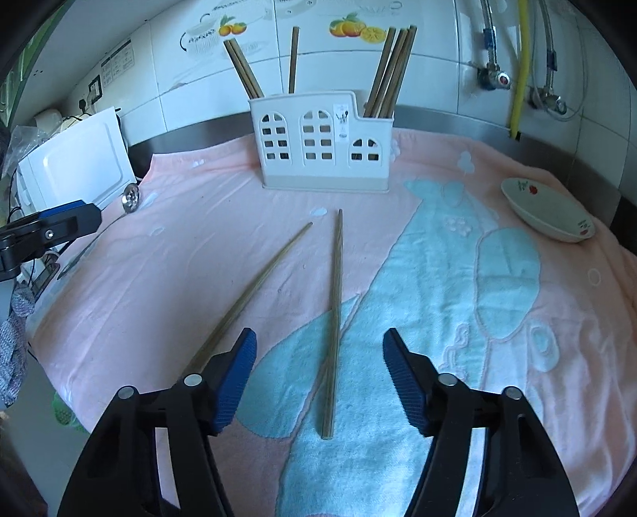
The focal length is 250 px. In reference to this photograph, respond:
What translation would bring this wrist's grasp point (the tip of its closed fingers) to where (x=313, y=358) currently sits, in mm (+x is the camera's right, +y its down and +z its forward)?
(-4, 22, 26)

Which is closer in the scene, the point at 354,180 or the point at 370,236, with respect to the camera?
the point at 370,236

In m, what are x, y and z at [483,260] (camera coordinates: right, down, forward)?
(0.169, -0.010, 0.210)

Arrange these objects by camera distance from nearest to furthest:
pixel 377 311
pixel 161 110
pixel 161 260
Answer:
pixel 377 311 < pixel 161 260 < pixel 161 110

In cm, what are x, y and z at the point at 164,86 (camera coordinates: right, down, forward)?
(-36.9, -44.3, 37.3)

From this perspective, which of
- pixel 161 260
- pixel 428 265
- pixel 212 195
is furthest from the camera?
pixel 212 195

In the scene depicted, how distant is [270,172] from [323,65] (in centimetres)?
23.8

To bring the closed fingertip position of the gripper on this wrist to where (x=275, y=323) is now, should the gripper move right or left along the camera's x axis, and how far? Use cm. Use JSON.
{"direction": "left", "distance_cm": 3.3}

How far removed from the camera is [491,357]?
136 millimetres

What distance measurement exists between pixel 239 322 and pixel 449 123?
441 millimetres

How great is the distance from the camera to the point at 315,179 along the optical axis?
326 mm

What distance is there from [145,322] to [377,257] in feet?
0.747

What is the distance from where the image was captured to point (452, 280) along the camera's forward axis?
0.194m

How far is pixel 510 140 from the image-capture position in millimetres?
301

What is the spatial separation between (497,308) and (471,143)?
1.087 feet

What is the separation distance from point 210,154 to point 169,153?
0.451 feet

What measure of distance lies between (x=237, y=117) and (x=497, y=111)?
510 mm

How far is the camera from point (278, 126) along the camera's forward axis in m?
0.284

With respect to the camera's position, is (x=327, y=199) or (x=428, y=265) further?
(x=327, y=199)

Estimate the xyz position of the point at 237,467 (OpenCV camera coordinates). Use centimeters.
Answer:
(-4.6, 11.3, 10.1)

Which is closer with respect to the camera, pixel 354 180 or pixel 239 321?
pixel 239 321

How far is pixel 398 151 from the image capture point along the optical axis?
1.253 ft

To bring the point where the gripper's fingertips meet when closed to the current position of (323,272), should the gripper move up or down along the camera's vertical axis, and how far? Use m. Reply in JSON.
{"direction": "up", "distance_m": 0.035}

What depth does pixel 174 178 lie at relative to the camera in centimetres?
45.2

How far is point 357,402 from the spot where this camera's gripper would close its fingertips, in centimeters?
4.8

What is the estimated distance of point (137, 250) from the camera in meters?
0.266

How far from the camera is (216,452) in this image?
0.106 metres
